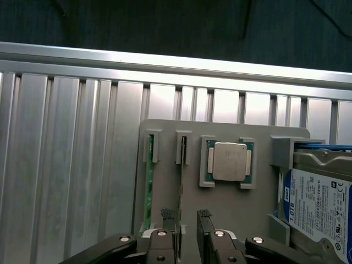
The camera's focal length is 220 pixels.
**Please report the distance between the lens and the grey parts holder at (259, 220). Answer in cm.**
I'd say 26 cm.

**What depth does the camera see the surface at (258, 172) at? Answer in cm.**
Roughly 26 cm.

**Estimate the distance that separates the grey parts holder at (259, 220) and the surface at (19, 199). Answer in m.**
0.29 m

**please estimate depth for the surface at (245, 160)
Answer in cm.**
Close to 25 cm.

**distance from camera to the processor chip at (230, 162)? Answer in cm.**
Roughly 25 cm from the viewpoint.

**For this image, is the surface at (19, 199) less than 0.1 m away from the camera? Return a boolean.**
false

